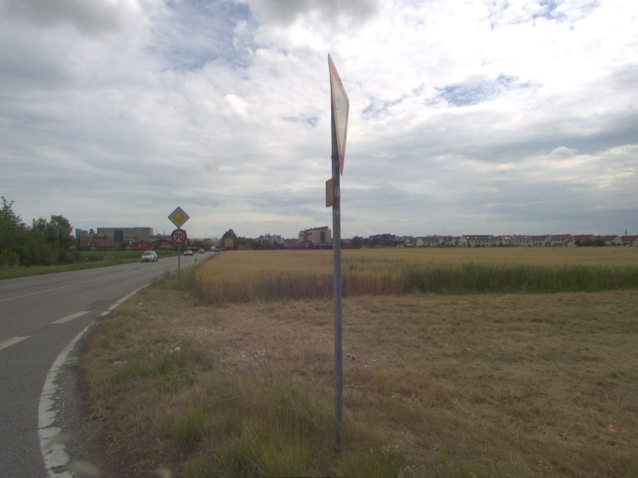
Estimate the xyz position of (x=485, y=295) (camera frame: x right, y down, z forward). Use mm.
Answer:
(5641, 1851, 13437)

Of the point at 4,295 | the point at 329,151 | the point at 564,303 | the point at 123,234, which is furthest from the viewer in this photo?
the point at 123,234

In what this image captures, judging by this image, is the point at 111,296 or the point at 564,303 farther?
the point at 111,296

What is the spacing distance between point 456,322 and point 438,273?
617cm

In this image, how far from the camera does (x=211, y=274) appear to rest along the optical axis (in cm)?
1617

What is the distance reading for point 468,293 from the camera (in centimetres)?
1358

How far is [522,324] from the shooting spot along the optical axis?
8.74m

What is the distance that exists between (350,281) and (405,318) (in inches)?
184

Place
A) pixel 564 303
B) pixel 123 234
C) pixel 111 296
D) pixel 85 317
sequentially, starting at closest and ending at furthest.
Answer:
pixel 85 317 < pixel 564 303 < pixel 111 296 < pixel 123 234

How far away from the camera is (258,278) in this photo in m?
13.7

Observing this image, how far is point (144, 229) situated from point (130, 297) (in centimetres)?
371

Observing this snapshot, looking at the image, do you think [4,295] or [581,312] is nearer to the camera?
[581,312]

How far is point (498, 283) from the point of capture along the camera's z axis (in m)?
14.2

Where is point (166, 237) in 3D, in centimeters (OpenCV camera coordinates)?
(-588, -6, 1485)

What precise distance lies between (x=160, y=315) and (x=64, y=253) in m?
51.0

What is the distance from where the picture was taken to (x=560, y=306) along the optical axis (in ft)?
36.0

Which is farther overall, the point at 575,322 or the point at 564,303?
the point at 564,303

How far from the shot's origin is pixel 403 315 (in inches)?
368

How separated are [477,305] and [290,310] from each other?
5.17 m

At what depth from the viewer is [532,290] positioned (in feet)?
47.3

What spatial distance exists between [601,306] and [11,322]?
48.2 ft

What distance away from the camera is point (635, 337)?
7561mm

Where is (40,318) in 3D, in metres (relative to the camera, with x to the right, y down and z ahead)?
(-6.31, 1.72, 8.64)
